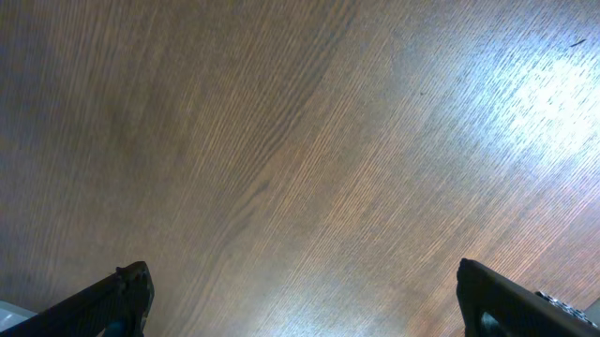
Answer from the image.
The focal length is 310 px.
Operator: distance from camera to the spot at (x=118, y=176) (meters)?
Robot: I'd say 0.305 meters.
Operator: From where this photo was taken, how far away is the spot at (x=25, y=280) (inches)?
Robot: About 14.1 inches.
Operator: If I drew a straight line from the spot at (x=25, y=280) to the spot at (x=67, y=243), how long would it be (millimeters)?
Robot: 83 millimeters
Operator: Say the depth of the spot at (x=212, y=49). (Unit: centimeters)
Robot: The depth is 25.9 centimeters.
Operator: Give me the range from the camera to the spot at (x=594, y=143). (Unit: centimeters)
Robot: I'd say 27.2 centimeters.
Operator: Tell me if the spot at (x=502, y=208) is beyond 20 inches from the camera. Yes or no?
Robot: no
